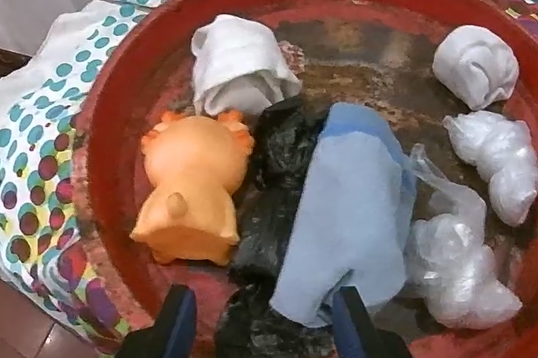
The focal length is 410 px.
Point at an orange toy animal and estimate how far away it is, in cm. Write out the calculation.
Location: (193, 157)
Edges: (183, 259), (200, 117)
Apparent size = √((200 - 183)² + (259 - 117)²) = 143 px
Physical size ≈ 7.0 cm
Distance = focal length × physical size / apparent size = 410 × 7.0 / 143 = 20.1 cm
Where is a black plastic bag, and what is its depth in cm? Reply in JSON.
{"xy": [253, 335], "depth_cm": 17.5}
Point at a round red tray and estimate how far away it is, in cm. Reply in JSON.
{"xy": [367, 25], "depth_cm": 29.7}
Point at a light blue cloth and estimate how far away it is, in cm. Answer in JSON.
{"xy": [356, 205], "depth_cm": 15.9}
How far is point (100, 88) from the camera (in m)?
0.222
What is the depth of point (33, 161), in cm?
37.5
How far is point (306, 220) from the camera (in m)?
0.171
